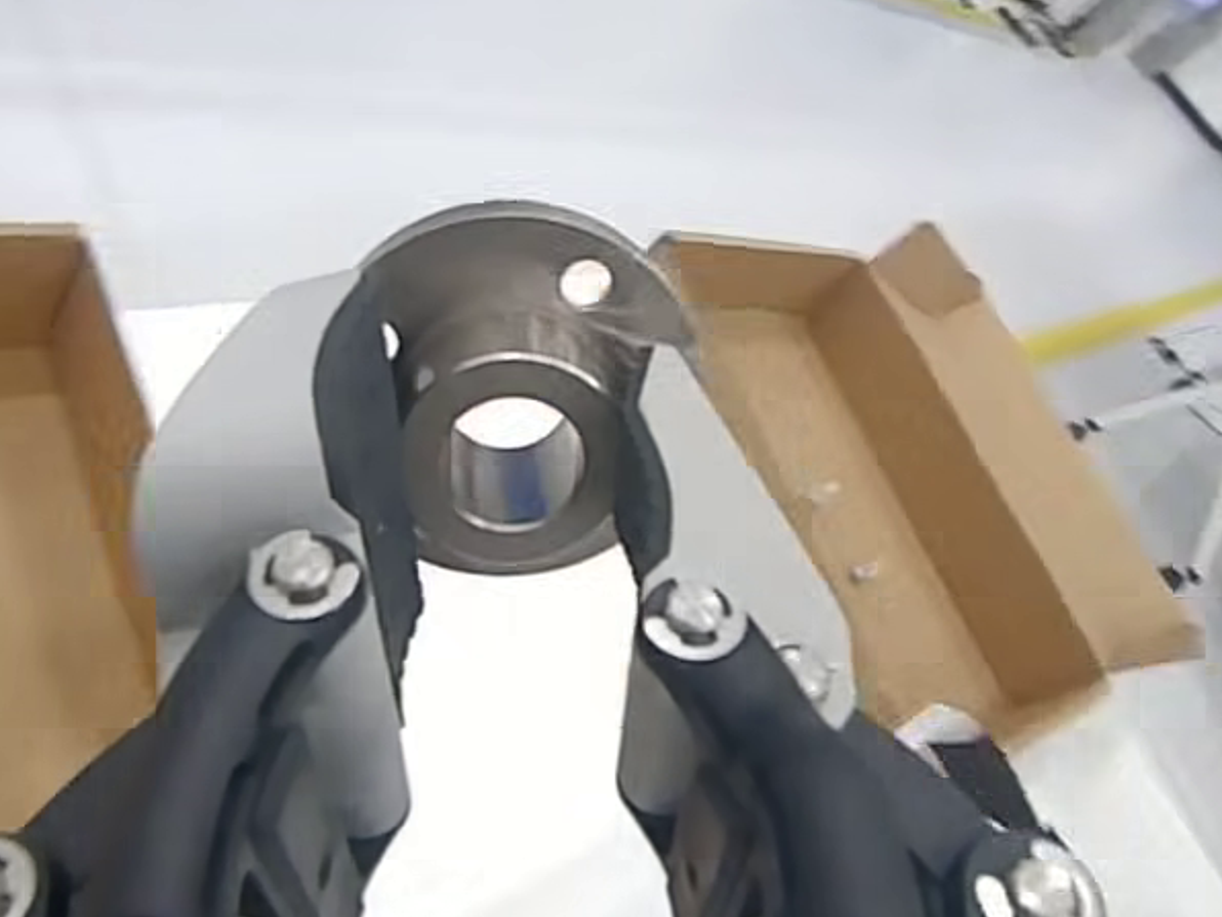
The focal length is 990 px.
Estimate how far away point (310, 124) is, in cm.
153.4
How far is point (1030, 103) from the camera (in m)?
3.873
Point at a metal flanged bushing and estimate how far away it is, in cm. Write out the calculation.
Location: (525, 319)
Endpoints: (511, 203), (575, 563)
Size in pixels = √((575 − 511)² + (563 − 203)²) = 366 px
Actual size ≈ 5.1 cm
Depth = focal length × actual size / size in pixels = 990 × 5.1 / 366 = 13.8 cm
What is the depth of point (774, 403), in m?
0.668
